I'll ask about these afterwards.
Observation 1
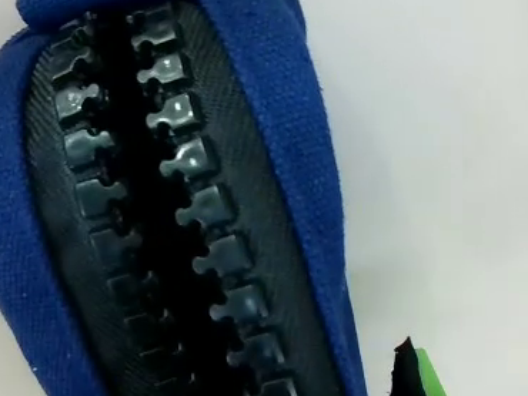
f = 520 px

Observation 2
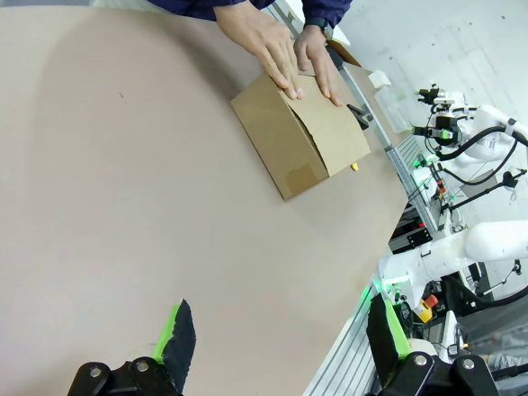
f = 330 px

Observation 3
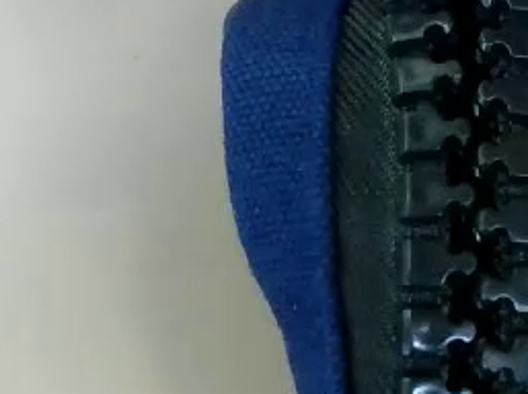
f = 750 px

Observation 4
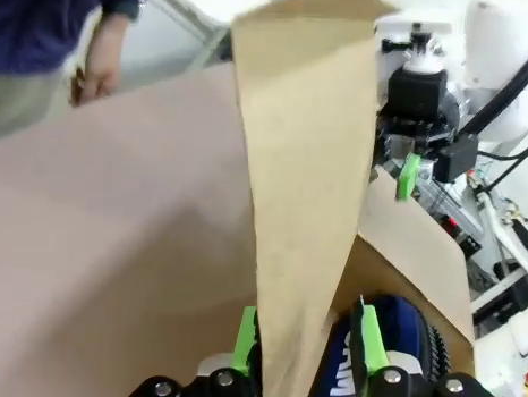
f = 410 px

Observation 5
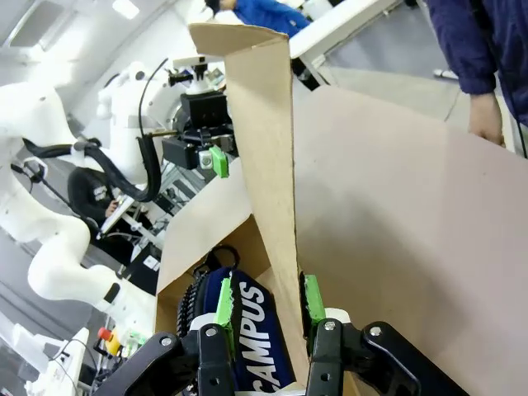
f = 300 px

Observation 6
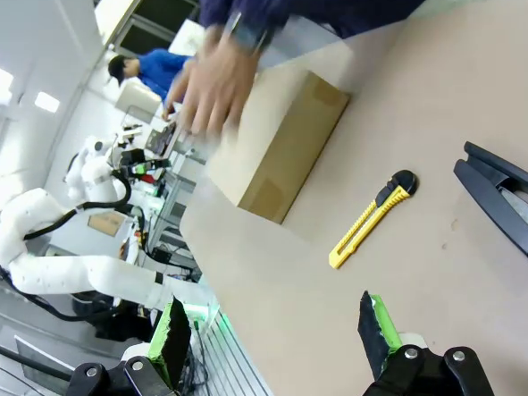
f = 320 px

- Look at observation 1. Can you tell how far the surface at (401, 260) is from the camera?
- 7.6 inches.
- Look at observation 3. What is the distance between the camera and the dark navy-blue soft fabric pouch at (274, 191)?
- 3.3 inches.
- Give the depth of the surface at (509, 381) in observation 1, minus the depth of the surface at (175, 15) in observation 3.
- 1.8 inches.
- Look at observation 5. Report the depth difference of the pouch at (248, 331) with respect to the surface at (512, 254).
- 3.4 inches.
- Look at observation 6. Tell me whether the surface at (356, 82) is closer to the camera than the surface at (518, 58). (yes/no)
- No.
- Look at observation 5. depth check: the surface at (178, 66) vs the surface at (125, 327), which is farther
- The surface at (125, 327).
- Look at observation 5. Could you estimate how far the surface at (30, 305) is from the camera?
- 93.8 inches.
